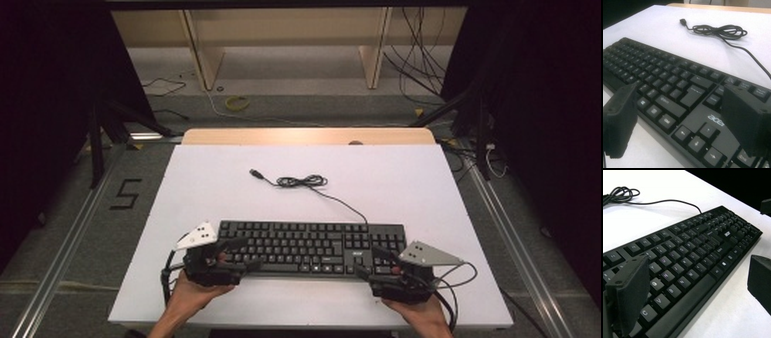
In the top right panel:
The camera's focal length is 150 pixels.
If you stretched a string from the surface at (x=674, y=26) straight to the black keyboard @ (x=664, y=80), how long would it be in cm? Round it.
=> around 26 cm
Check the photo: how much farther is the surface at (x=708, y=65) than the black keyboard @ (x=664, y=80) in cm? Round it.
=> around 5 cm
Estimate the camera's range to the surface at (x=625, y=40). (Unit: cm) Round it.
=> around 36 cm
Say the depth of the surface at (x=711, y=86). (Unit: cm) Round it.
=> around 21 cm
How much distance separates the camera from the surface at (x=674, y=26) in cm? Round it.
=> around 44 cm
